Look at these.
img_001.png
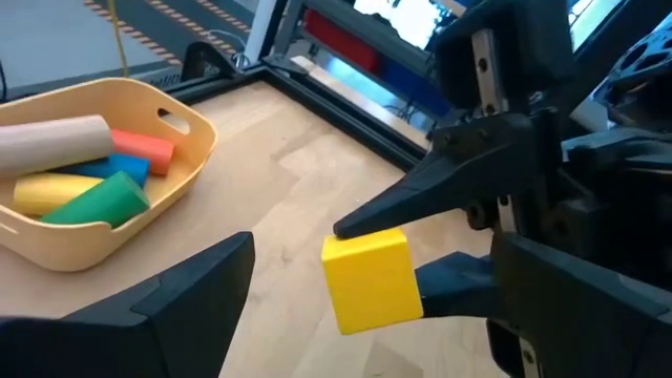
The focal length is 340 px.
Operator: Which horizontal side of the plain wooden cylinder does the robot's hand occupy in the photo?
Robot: right
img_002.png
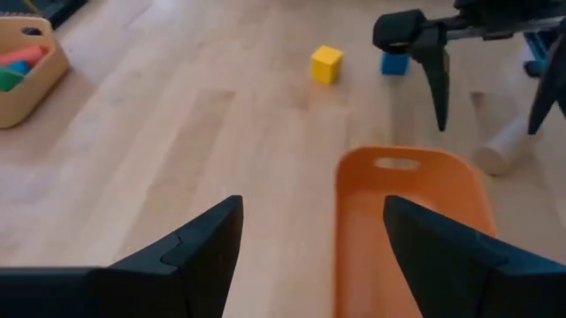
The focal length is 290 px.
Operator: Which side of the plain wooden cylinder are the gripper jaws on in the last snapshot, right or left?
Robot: left
